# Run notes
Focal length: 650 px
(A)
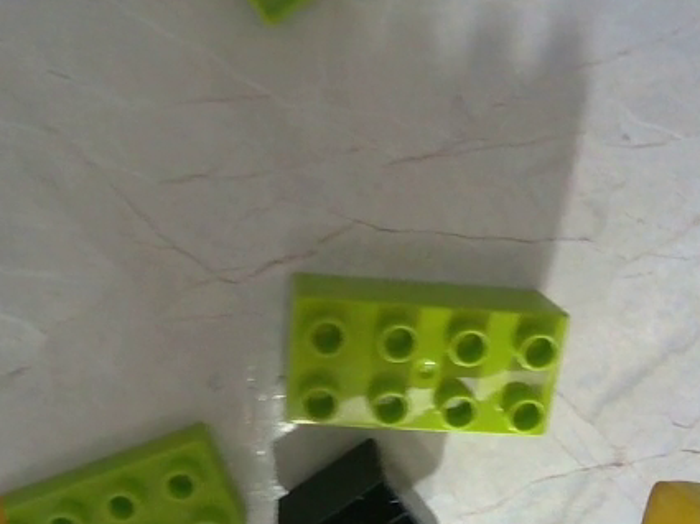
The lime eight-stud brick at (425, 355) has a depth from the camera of 148 millimeters.
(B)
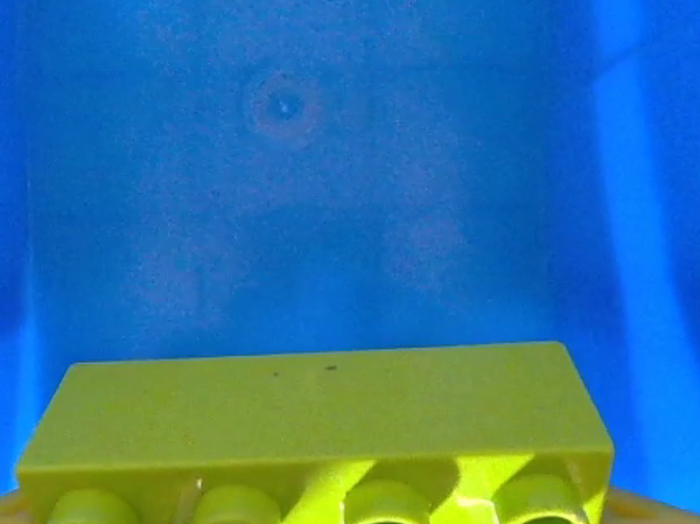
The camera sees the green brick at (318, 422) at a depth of 75 millimeters.
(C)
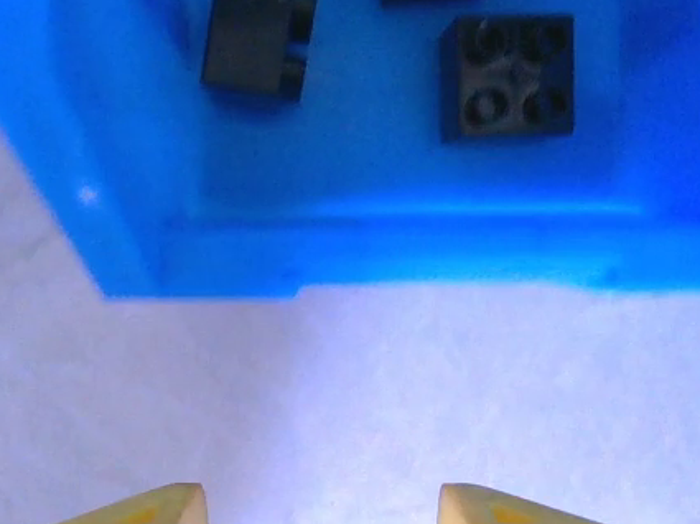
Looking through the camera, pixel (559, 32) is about 174 millimeters away.
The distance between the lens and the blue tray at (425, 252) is 142 millimeters.
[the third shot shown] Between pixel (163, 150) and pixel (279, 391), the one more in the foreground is pixel (163, 150).
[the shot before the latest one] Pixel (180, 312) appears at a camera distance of 154 millimeters.
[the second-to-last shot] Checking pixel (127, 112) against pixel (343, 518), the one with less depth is pixel (343, 518).
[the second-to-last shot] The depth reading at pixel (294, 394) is 79 millimeters.
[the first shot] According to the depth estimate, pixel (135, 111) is 146 millimeters from the camera.
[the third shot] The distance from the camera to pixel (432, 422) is 202 millimeters.
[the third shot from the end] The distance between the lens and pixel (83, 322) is 157 millimeters.
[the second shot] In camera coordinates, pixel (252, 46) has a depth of 157 millimeters.
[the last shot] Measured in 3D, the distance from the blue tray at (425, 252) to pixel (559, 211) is 72 millimeters.
